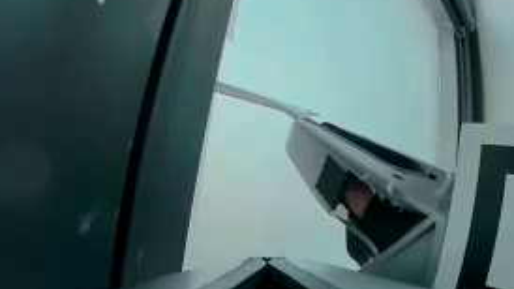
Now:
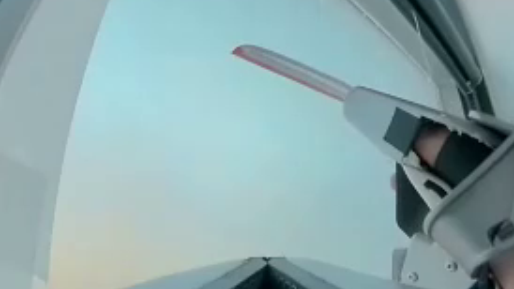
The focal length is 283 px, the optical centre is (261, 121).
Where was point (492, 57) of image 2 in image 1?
[488, 16]
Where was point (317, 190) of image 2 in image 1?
[349, 55]
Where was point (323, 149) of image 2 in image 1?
[354, 33]
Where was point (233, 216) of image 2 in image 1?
[308, 47]
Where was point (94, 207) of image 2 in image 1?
[252, 16]
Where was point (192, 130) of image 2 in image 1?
out of view
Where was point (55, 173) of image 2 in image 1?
out of view
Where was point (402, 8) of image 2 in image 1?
out of view
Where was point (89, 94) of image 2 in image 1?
out of view
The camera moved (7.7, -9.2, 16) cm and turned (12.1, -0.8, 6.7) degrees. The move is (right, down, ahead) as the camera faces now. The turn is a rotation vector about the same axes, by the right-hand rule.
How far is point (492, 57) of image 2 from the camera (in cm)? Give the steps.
In image 1: (488, 16)
Lens distortion: too large to triangulate
Estimated depth ~ 65.6 cm
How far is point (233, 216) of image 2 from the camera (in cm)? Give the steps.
In image 1: (308, 47)
Lens distortion: small
With the camera's turn undone = (308, 47) rotated by (-12.1, 0.8, -6.7) degrees = (305, 103)
Shift in y = 103 - 216 = -113 px
Pixels from centre = 103 - 121 = -18 px
Depth = (focal length * move down - pixels from centre * move ahead) / shift = (283 * (-9.2) - (-18) * 16) / (-113) = (-2603.6 - (-288)) / (-113) = -2315.6 / (-113) = 20.5 cm
